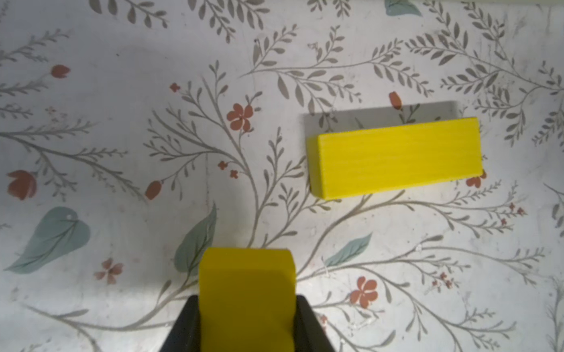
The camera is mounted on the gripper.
depth offset the surface at column 436, row 64 relative to the surface at column 165, row 239: 4.0 centimetres.
the surface at column 222, row 339 depth (from camera): 8.1 centimetres.
the surface at column 89, row 259 depth estimate: 10.9 centimetres.
sensor-to-surface at column 251, row 229 distance: 13.1 centimetres.
the surface at column 32, row 60 z distance from camera: 9.6 centimetres.
camera range to the surface at column 17, row 243: 9.9 centimetres.
